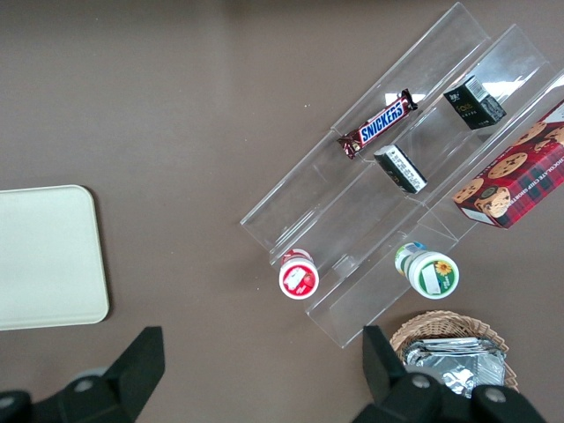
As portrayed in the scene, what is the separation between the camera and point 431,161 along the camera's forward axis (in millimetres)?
605

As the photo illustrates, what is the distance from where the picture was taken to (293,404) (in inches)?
26.18

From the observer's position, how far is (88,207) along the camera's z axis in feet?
2.062

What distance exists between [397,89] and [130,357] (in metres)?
0.589

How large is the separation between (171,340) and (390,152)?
1.689 ft

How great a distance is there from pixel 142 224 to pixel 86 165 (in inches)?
5.55

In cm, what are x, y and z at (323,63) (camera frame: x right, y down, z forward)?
(6.2, -24.7, 59.5)

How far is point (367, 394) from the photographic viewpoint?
663mm

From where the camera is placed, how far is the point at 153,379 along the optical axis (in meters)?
0.132

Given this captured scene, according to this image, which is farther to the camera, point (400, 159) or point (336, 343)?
point (336, 343)

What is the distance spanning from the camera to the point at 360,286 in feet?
1.955

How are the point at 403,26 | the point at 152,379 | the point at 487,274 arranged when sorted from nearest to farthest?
the point at 152,379 < the point at 403,26 < the point at 487,274

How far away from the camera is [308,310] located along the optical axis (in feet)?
2.070

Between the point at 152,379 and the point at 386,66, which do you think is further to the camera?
the point at 386,66

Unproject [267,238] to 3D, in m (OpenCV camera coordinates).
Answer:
(-0.036, 0.053, 0.629)

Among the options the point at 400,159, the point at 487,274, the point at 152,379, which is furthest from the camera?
the point at 487,274

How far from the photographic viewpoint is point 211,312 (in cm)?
64.7

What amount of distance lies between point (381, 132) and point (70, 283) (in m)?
0.607

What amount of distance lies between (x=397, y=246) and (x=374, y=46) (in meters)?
0.345

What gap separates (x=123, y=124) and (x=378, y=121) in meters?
0.431

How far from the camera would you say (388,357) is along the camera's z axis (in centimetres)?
11.4

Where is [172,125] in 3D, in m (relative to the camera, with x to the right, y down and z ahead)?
(-0.201, -0.145, 0.611)

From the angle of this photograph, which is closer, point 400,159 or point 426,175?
point 400,159
